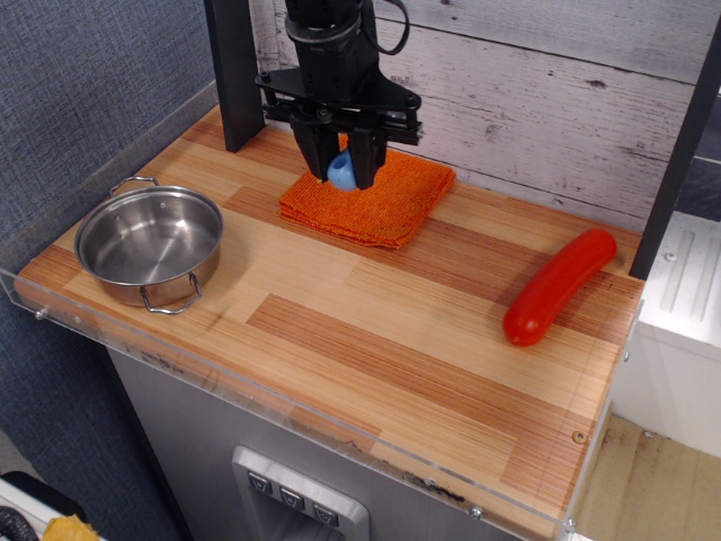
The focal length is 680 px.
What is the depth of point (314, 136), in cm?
41.6
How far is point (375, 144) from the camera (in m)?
0.400
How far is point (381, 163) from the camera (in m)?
0.441
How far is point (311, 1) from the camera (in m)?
0.339
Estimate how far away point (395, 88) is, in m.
0.388
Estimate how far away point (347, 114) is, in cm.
40.7
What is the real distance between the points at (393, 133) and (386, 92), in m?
0.023
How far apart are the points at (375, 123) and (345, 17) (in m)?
0.064
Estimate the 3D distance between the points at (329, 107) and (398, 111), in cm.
4.0
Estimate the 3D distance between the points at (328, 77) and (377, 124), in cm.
4.1
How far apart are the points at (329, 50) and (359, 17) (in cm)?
2.3
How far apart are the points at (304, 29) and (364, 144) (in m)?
0.075
